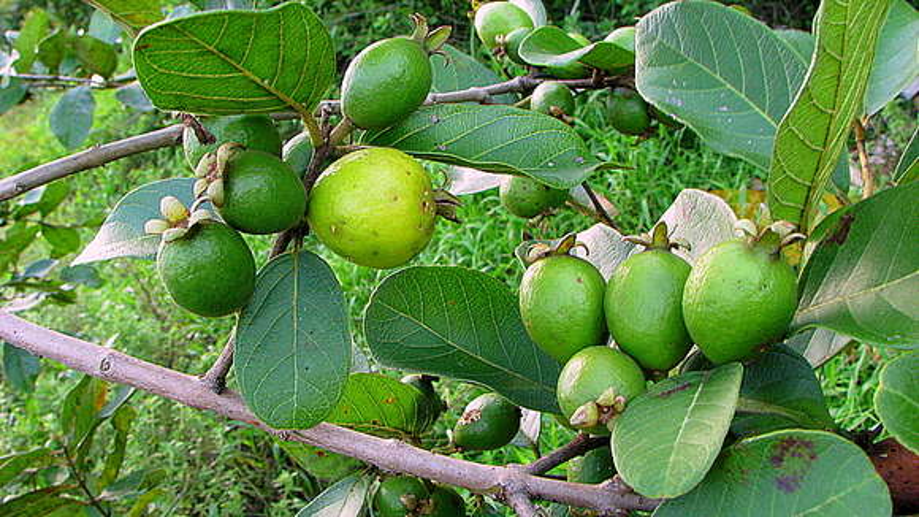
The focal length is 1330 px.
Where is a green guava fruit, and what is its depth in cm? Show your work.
Location: (374, 208)
Edges: (309, 203), (434, 211)
Span in the image = sqrt((434 - 309)^2 + (211 - 203)^2) = 125 px
Physical span ≈ 3.4 cm
Distance from the camera = focal length * physical span / span in the image = 1330 * 3.4 / 125 = 36.2 cm
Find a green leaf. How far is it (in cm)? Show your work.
Location: (491, 140)
Edges: (368, 134), (599, 162)
Span in the image = sqrt((599 - 368)^2 + (162 - 134)^2) = 233 px
Physical span ≈ 6.7 cm
Distance from the camera = focal length * physical span / span in the image = 1330 * 6.7 / 233 = 38.2 cm
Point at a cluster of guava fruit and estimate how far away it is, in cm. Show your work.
Location: (653, 314)
Edges: (536, 343), (796, 276)
Span in the image = sqrt((796 - 536)^2 + (343 - 276)^2) = 268 px
Physical span ≈ 7.2 cm
Distance from the camera = focal length * physical span / span in the image = 1330 * 7.2 / 268 = 35.7 cm
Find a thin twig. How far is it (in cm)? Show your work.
Location: (566, 452)
Edges: (526, 471), (606, 436)
Span in the image = sqrt((606 - 526)^2 + (471 - 436)^2) = 87 px
Physical span ≈ 2.5 cm
Distance from the camera = focal length * physical span / span in the image = 1330 * 2.5 / 87 = 38.2 cm
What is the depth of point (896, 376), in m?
0.33
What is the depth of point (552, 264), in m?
0.38
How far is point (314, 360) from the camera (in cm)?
37.2
